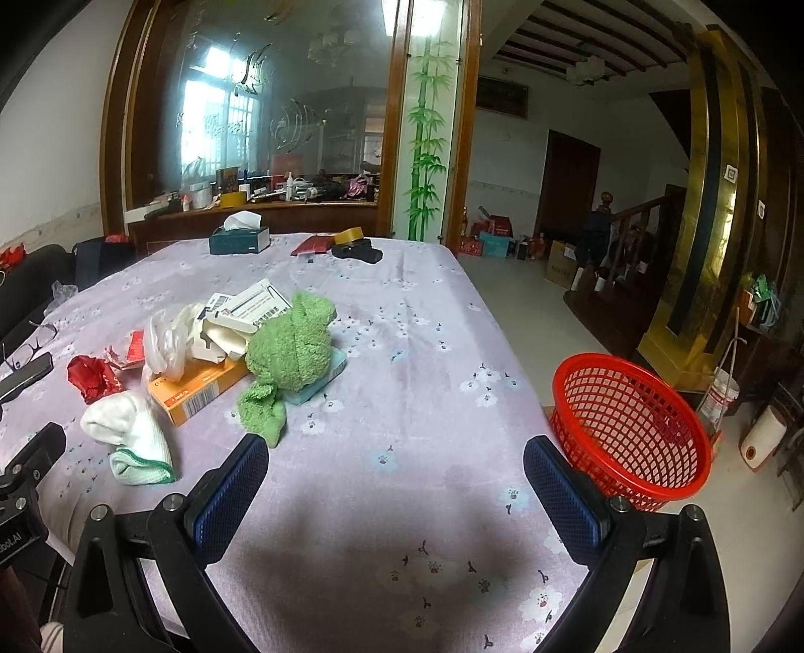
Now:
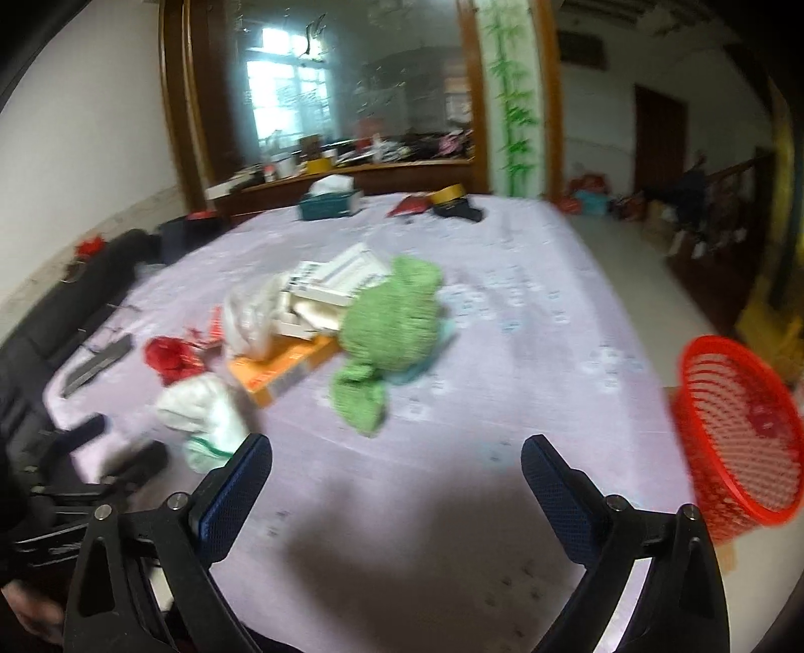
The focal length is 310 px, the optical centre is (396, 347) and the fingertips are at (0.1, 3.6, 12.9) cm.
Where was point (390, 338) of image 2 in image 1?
[288, 360]
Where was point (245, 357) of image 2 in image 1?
[162, 377]
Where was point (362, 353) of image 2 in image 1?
[265, 374]
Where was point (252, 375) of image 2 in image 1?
[168, 394]
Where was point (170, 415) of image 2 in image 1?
[97, 427]
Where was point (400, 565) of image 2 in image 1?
[312, 552]
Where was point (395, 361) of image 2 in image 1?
[293, 381]
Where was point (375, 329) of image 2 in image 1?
[275, 353]
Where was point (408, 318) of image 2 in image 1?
[303, 344]
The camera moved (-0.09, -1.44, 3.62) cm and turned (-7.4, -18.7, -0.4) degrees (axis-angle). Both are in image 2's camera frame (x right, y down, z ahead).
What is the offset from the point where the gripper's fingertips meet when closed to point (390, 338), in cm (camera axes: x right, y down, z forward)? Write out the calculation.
Same point in image 1: (288, 360)
Lens distortion: small
Without the rotation = (288, 360) rotated by (7.4, 18.7, 0.4) degrees = (393, 320)
Shift in y = 320 − 338 = -18 px
Pixels from centre = 320 − 347 = -27 px
Depth = (focal length × move down − pixels from centre × move ahead) / shift = (310 × (-1.44) − (-27) × 3.62) / (-18) = (-446.4 − (-97.74)) / (-18) = -348.66 / (-18) = 19.4 cm
Right of the camera = (x − centre x) × depth / focal length = (390 − 396) × 19.4 / 310 = -0.4 cm
Down from the camera = (y − centre y) × depth / focal length = (338 − 347) × 19.4 / 310 = -0.6 cm
Offset = (right, down, depth) − fingertips = (-0.4, -0.6, 19.4) − (0.1, 3.6, 12.9) = (-0.5, -4.2, 6.5) cm
Is that point where the fingertips would close? no
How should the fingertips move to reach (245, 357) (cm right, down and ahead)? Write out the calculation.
Same point in image 1: (162, 377)
Lens distortion: too large to triangulate
Estimated depth ≈ 24.8 cm
Right of the camera ≈ -13.2 cm
Down from the camera ≈ 0.9 cm
Offset = (right, down, depth) − fingertips = (-13.2, 0.9, 24.8) − (0.1, 3.6, 12.9) = (-13.3, -2.7, 11.9) cm
Is that point where the fingertips would close? no
